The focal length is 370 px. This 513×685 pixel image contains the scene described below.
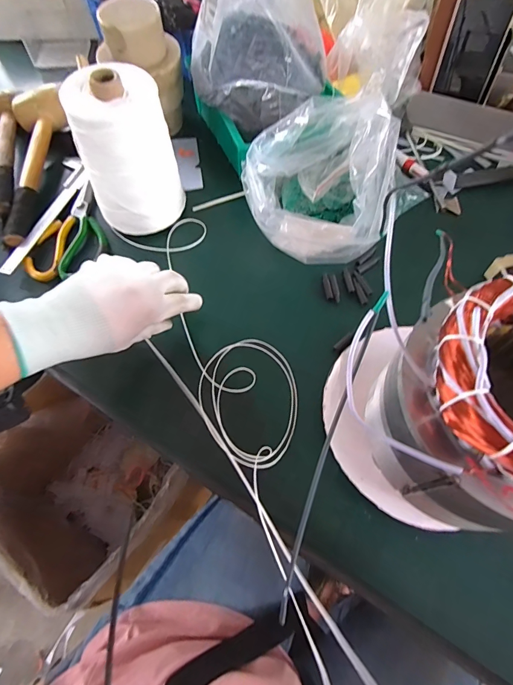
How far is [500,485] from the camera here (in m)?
0.209

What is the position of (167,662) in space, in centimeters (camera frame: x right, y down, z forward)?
(-9.0, 32.3, 36.9)

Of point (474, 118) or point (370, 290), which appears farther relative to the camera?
point (474, 118)

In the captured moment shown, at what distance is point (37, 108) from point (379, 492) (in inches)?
28.28

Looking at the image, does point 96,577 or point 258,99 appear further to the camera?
point 96,577

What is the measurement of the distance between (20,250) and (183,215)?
0.215 m

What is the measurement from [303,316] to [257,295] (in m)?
0.065

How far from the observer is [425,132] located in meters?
0.581

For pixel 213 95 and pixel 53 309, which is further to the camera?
pixel 213 95

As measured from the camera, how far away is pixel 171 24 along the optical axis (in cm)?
55.1

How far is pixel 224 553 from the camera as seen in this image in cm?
48.6

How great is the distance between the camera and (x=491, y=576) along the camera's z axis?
1.045 feet

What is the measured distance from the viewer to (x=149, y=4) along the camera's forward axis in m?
0.461

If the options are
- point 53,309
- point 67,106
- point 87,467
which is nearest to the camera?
point 53,309

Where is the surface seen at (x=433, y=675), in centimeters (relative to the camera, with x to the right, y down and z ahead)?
(22.2, 41.8, 46.0)

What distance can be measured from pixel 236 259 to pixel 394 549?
0.367 m

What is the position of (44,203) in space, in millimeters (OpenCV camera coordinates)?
(-298, -195, 512)

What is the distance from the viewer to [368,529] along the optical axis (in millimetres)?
333

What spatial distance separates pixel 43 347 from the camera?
12.36 inches

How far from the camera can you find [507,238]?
496 mm

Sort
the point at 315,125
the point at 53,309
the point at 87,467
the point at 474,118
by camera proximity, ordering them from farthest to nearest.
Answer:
the point at 87,467, the point at 474,118, the point at 315,125, the point at 53,309

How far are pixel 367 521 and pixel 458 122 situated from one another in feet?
1.909

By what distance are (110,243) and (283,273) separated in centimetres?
23.8
